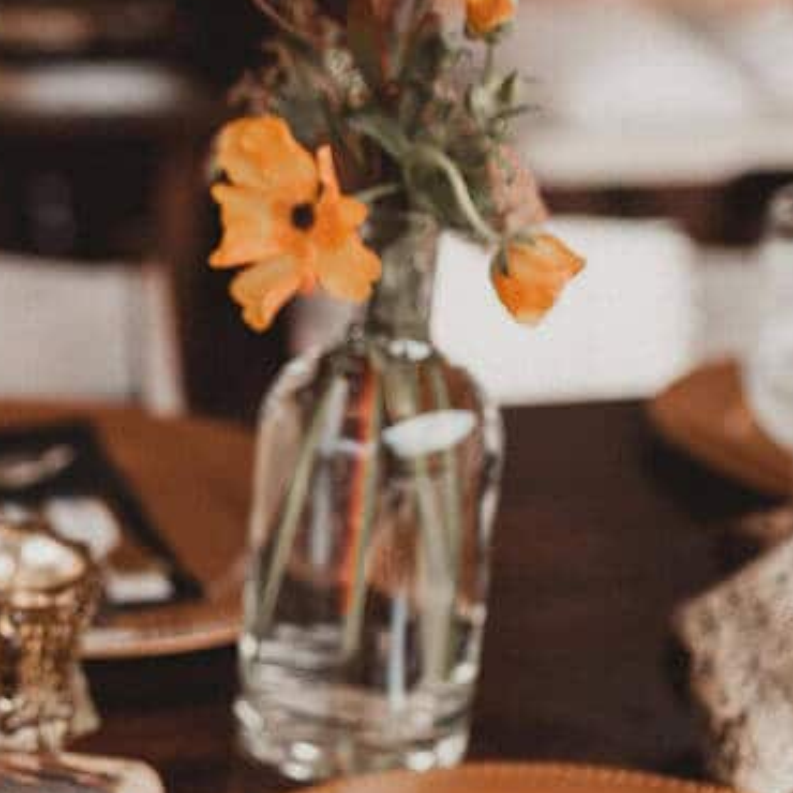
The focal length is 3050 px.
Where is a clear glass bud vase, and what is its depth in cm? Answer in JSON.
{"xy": [369, 541], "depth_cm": 100.2}
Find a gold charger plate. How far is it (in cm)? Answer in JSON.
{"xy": [155, 472], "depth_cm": 125.8}
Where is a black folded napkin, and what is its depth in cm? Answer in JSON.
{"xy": [35, 494], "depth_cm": 121.6}
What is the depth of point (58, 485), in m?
1.229
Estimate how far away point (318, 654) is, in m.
1.016
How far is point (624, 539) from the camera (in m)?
1.236
